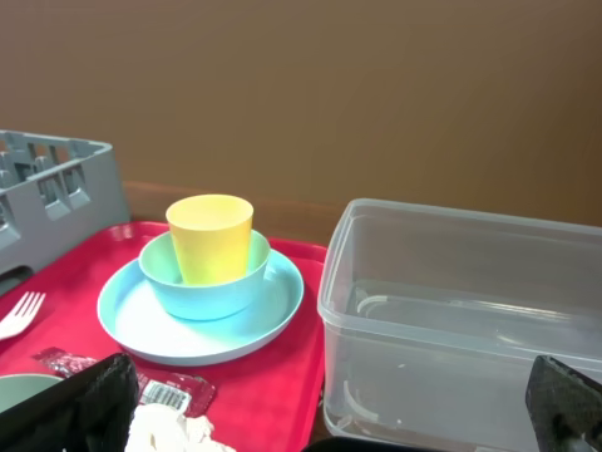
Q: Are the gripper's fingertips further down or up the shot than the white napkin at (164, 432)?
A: up
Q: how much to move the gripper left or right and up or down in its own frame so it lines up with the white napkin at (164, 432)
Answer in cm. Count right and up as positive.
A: (-10, -13)
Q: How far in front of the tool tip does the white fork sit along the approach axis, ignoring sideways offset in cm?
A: 20
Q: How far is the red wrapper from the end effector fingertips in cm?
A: 24
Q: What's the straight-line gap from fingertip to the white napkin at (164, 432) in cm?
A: 18
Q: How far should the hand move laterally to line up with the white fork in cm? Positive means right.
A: -27
